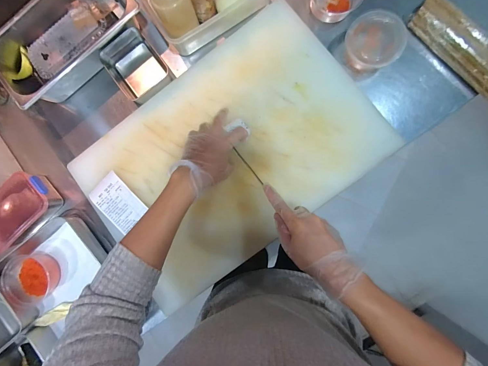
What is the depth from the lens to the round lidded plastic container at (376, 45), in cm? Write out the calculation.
Edges: (375, 9), (375, 73)
Real span across the line of sight ≈ 12.6 cm
Apparent span = 73 − 9 = 64 px
Focal length ≈ 260 px
Distance = focal length × real span ÷ apparent span = 260 × 12.6 ÷ 64 = 51.2 cm
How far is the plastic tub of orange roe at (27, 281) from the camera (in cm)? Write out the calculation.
Edges: (0, 277), (61, 277)
Real span across the line of sight ≈ 13.1 cm
Apparent span = 61 − 0 = 61 px
Distance = focal length × real span ÷ apparent span = 260 × 13.1 ÷ 61 = 55.8 cm
